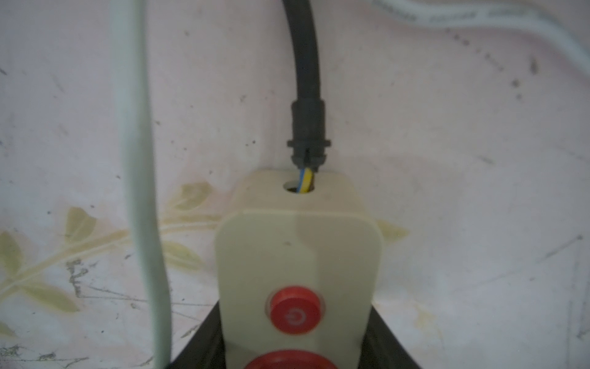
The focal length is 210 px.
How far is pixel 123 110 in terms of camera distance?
0.077m

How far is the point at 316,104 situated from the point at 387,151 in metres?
0.034

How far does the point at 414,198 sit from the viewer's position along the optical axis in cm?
8.4

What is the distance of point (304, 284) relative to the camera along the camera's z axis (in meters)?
0.065

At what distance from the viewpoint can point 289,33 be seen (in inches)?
2.61

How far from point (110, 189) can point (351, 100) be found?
105mm

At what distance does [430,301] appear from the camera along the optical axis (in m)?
0.101

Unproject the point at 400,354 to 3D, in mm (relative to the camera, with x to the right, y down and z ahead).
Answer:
(31, 46, 58)

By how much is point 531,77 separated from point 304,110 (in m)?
0.075

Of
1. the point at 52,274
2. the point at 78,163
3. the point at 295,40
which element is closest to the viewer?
the point at 295,40

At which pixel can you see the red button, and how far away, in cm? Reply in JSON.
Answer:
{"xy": [294, 310], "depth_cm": 6.5}

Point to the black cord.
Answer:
[303, 63]

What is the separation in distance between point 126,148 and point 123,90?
20mm

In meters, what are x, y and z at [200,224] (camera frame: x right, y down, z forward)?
(-0.042, 0.019, 0.094)

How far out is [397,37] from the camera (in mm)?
66

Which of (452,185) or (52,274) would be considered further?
(52,274)

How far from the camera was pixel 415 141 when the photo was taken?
77mm

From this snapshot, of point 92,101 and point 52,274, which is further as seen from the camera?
point 52,274

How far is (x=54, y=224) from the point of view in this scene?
9.4 centimetres
